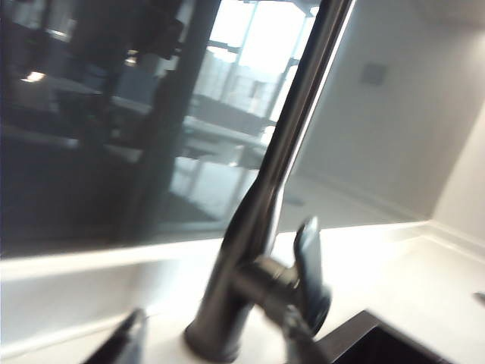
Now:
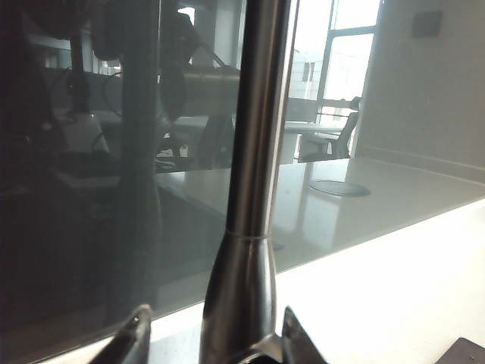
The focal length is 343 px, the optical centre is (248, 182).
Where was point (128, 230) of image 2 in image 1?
[158, 170]
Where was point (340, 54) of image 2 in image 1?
hidden
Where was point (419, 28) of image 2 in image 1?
[365, 76]
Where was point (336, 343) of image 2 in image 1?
hidden
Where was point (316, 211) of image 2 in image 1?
hidden
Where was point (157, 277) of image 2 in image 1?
[164, 212]
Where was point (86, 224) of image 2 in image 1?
[135, 157]
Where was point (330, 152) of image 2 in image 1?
hidden
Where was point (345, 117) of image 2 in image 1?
hidden
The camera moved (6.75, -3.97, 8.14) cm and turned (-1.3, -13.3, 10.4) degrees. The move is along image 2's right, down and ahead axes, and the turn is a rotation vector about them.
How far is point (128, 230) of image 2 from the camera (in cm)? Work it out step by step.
Same point in image 1: (158, 170)
Lens distortion: small
Corrected for the turn = (158, 170) rotated by (1.3, 13.3, -10.4) degrees = (238, 172)
Disparity in x = 238 − 128 = 110 px
Pixels from centre = 238 − 248 = -10 px
Depth = (focal length × move right − pixels from centre × move ahead) ÷ disparity = (343 × 6.75 − (-10) × 8.14) ÷ 110 = (2315.25 − (-81.4)) ÷ 110 = 2396.65 ÷ 110 = 21.8 cm
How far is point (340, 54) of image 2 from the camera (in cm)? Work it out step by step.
Same point in image 1: hidden, so can't triangulate
Depth ≈ 30.8 cm
